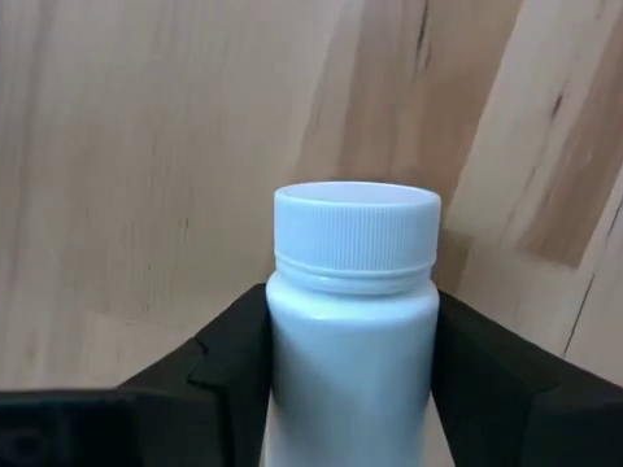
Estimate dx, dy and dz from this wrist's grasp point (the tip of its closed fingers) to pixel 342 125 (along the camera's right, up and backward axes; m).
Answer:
(-0.003, 0.050, -0.008)

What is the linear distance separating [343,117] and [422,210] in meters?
0.047

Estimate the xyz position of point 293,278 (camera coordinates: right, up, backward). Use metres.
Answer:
(-0.003, -0.009, -0.085)

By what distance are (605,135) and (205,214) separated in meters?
0.119

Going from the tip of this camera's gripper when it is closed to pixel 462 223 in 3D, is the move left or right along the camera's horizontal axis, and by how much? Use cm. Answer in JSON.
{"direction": "right", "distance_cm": 3.4}

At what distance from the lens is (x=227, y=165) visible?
0.388ft

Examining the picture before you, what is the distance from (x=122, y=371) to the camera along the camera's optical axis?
13.0cm

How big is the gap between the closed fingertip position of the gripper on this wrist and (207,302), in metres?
0.046

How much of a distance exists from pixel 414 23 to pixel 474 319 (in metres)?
0.079

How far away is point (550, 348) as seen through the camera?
0.448 feet

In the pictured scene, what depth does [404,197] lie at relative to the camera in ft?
0.285

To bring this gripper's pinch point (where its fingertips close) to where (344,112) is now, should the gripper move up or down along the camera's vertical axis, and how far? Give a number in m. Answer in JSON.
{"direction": "up", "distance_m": 0.054}

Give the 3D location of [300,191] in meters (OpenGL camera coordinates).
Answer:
(-0.002, 0.009, -0.091)

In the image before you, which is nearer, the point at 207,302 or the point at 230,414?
the point at 230,414

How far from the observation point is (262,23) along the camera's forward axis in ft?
0.364

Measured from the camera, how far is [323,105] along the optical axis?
4.57 inches

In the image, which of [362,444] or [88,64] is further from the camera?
[88,64]

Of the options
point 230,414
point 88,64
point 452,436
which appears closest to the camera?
point 230,414

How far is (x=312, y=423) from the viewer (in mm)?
85

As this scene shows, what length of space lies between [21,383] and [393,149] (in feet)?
0.438

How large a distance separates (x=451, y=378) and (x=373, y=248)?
3.2 centimetres

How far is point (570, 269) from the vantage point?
0.131 metres

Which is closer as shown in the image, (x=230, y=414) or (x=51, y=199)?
(x=230, y=414)

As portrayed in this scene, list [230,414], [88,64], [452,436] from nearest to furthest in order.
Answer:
[230,414]
[452,436]
[88,64]

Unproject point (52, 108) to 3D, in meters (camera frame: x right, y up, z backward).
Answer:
(-0.069, 0.034, -0.113)

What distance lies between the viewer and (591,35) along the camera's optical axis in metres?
0.115

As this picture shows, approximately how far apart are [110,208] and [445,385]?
0.324ft
